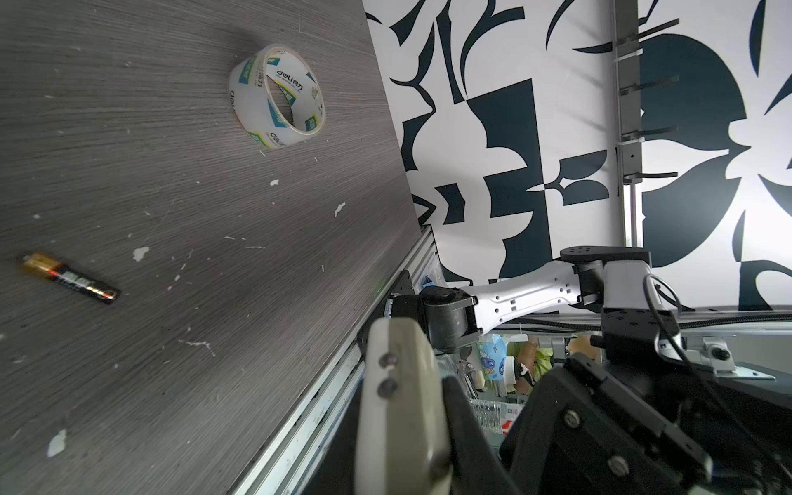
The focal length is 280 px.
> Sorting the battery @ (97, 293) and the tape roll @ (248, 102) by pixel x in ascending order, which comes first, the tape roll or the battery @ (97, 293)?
the battery
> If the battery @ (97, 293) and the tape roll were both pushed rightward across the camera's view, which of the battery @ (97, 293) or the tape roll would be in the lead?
the tape roll
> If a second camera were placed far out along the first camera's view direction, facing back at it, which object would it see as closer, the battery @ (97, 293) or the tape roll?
the tape roll
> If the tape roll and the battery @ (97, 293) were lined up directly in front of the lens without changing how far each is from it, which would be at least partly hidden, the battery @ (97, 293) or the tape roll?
the tape roll
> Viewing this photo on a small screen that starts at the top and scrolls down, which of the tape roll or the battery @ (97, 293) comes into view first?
the tape roll
